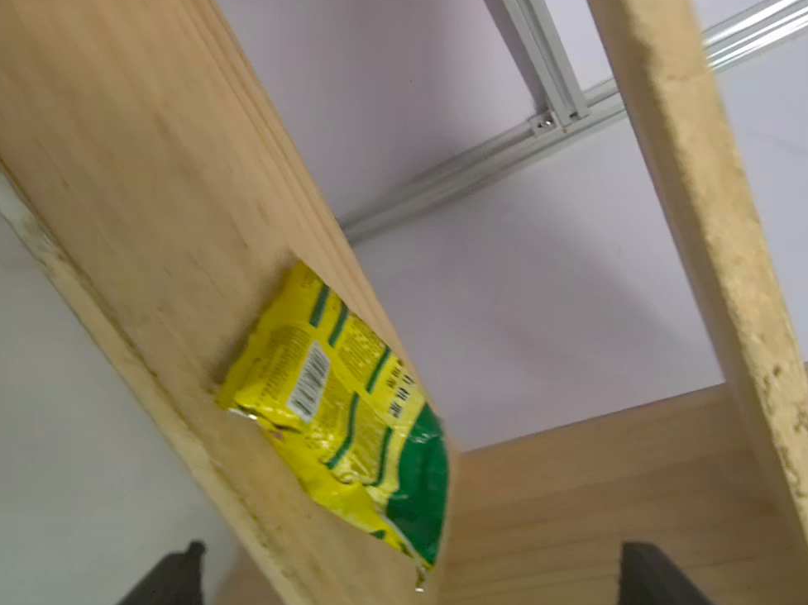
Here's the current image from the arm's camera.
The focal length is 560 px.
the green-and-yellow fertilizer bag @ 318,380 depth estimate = 27 cm
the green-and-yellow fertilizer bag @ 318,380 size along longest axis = 14 cm
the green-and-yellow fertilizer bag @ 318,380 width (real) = 8 cm
